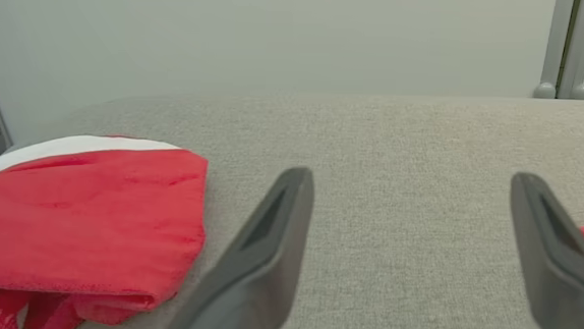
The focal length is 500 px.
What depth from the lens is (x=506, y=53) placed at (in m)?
0.80

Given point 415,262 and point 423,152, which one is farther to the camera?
point 423,152

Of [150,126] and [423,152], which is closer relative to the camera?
[423,152]

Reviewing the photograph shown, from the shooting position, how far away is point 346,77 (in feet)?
2.86

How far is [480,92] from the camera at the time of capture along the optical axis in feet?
2.78

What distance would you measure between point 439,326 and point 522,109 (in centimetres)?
27.9

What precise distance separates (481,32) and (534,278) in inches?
31.49

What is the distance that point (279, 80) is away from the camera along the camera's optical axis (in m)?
0.89

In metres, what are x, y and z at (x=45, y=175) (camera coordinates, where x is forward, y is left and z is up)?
(0.298, 0.131, -0.006)

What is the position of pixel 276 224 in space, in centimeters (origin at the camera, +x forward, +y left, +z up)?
(9.0, 0.2, -1.1)

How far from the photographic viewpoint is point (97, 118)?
50.2 centimetres

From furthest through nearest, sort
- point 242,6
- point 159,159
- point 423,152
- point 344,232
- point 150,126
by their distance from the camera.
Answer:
point 242,6, point 150,126, point 423,152, point 159,159, point 344,232

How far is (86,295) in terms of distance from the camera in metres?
0.25

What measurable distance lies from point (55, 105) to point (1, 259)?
804 millimetres

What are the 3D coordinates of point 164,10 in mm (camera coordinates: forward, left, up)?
(857, 202, 250)

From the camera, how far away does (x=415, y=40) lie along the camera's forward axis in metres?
0.82

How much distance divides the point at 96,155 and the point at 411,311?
20.7 centimetres

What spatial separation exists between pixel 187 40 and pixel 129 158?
0.59 metres

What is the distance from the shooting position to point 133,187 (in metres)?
0.30

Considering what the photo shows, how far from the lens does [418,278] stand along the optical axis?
0.26 metres

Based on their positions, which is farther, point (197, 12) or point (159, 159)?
point (197, 12)

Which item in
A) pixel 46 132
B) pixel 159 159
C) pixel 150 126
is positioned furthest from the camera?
pixel 46 132

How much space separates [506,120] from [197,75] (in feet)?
2.01
